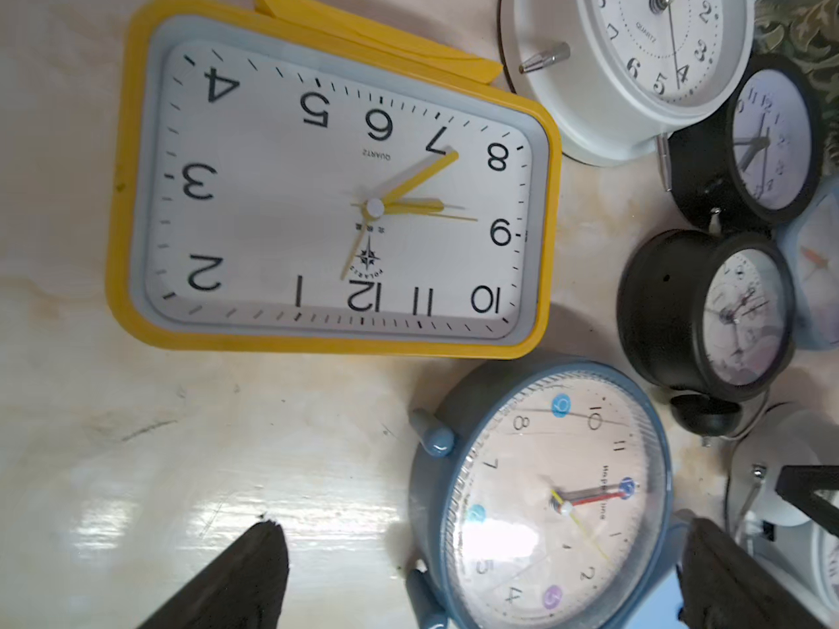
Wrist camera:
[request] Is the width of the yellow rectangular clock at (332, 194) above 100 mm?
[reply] Yep
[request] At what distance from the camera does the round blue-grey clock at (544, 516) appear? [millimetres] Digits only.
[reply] 195
